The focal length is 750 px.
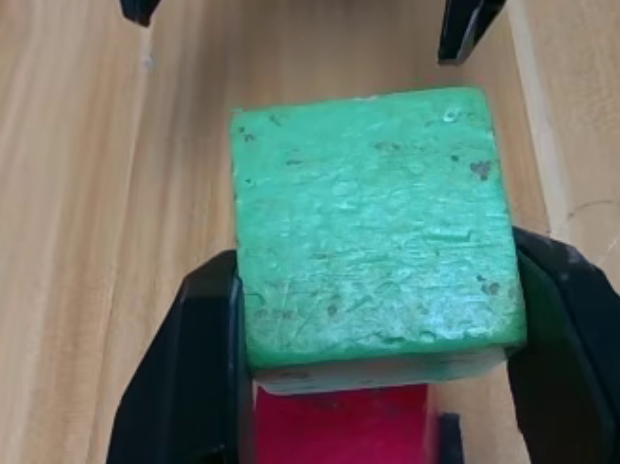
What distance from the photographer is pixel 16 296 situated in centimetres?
24.7

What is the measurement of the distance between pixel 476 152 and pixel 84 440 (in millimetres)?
156

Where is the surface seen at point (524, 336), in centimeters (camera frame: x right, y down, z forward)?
(2.9, 1.4, 10.3)

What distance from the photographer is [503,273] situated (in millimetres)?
104

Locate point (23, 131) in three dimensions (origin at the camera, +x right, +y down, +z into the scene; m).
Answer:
(-0.111, -0.039, 0.286)

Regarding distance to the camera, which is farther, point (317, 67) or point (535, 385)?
point (317, 67)

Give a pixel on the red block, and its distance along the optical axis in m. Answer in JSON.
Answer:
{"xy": [346, 463], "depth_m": 0.158}

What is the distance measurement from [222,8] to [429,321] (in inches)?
8.92

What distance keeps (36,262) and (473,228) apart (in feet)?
0.615

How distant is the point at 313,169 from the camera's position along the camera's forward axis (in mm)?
110

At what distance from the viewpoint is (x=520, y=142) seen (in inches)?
9.33

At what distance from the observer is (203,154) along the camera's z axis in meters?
0.263

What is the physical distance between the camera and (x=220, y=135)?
26.5 cm

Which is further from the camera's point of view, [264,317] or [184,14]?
[184,14]

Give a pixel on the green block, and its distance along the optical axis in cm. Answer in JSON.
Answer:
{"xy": [374, 222], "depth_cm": 10.7}

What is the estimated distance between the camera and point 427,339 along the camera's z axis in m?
0.102

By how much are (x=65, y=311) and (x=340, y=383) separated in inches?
5.74

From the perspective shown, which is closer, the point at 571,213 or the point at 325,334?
the point at 325,334

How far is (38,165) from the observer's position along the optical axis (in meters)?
0.276
